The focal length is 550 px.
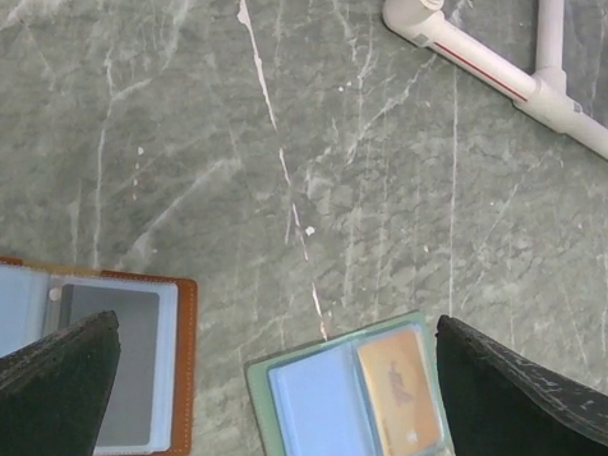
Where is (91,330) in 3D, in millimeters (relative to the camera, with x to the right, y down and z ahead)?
(-51, 24, 129)

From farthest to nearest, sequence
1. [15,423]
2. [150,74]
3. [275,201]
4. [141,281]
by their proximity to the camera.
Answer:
1. [275,201]
2. [150,74]
3. [141,281]
4. [15,423]

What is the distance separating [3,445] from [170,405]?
0.229 metres

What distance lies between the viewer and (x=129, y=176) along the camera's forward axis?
13.26 inches

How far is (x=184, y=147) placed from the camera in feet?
1.182

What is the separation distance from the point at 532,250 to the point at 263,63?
0.307 meters

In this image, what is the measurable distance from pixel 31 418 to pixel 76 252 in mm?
226

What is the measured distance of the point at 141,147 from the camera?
345 millimetres

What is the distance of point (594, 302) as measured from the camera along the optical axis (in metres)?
0.562

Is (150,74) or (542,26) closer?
(150,74)

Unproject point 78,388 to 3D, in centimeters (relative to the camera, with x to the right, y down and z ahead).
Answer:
(-5.0, 3.6, 12.0)

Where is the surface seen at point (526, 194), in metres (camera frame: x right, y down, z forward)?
(0.216, -0.032, 0.539)

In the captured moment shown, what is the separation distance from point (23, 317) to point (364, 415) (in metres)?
0.226

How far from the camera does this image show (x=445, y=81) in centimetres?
51.0

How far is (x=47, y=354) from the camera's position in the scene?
10.8 centimetres

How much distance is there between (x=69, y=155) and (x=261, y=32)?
172 mm

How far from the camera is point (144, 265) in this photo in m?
0.329

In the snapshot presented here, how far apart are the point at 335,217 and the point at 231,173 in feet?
0.282

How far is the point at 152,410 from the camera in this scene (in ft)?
0.988

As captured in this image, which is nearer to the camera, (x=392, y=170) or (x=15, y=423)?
(x=15, y=423)

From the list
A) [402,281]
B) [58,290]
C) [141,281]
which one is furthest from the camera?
[402,281]

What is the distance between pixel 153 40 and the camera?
366 millimetres

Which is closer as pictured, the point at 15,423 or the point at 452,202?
the point at 15,423
